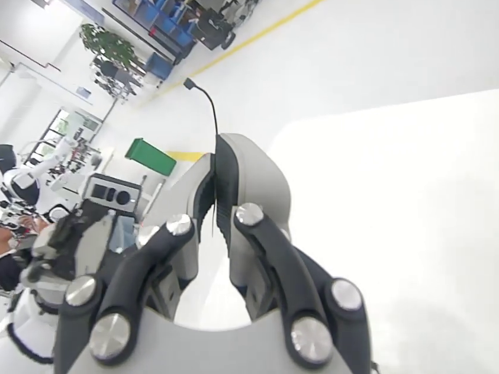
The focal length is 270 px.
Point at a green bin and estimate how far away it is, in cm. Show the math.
Location: (141, 152)
Edges: (130, 146), (172, 170)
Size in pixels = sqrt((172 - 130)^2 + (170 - 146)^2) = 48 px
True size ≈ 47.4 cm
Distance from the camera = focal length * true size / size in pixels = 270 * 47.4 / 48 = 266.6 cm
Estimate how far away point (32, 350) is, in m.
0.28
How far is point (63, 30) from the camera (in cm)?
582.4
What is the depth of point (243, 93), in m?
2.38
